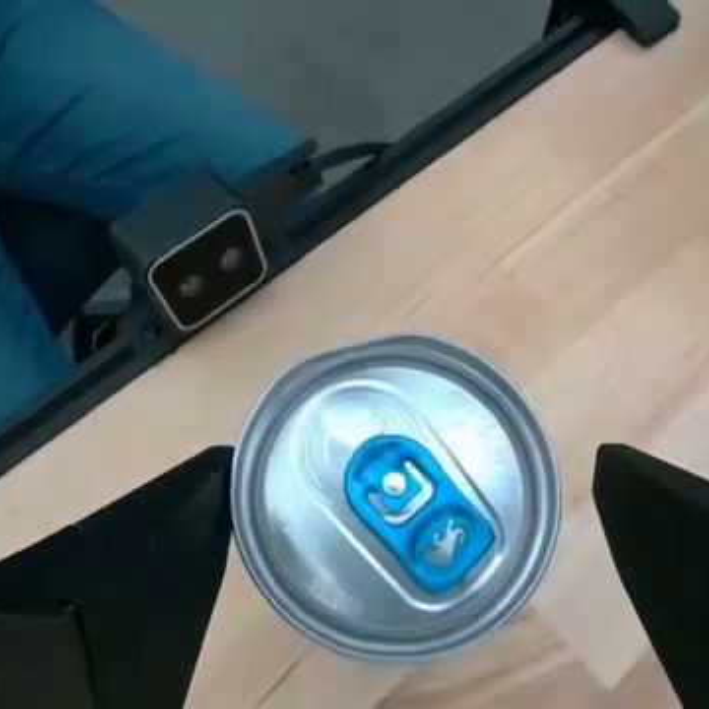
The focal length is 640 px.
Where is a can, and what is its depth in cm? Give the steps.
Position in the image: (396, 483)
Edge pixels: (239, 541), (554, 462)
Apparent size = sqrt((554 - 239)**2 + (541 - 462)**2) = 325 px
True size ~ 5.3 cm
Distance from the camera = focal length * true size / apparent size = 640 * 5.3 / 325 = 10.4 cm
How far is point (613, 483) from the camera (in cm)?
10.1
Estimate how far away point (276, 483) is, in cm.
10.4
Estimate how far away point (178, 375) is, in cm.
25.5
